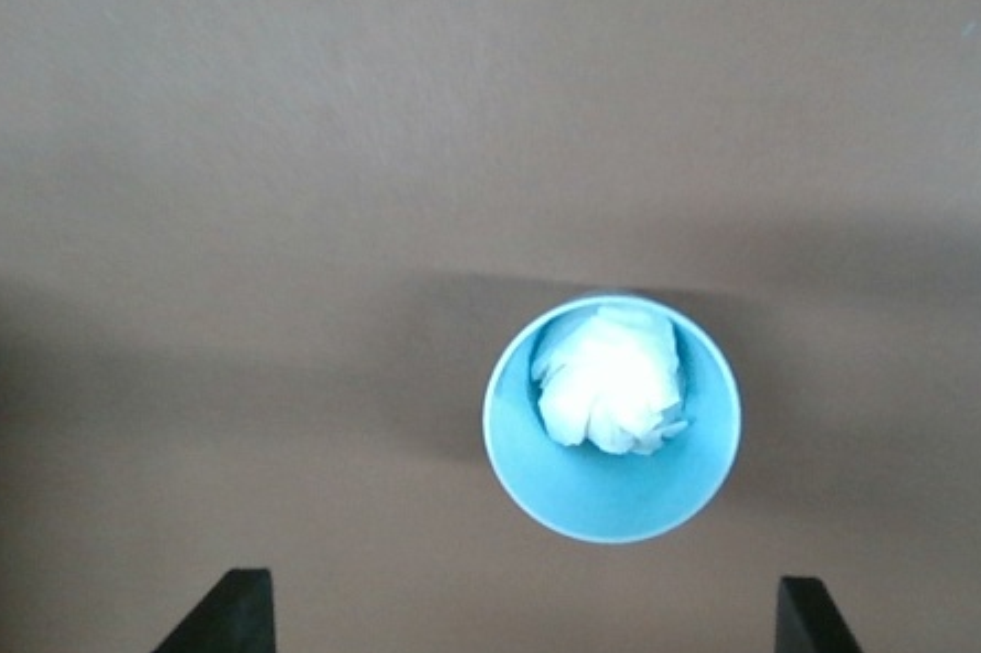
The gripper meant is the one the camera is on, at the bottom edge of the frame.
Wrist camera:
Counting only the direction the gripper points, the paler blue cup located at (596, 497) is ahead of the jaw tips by 0.125 meters.
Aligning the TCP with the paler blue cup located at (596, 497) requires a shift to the right.
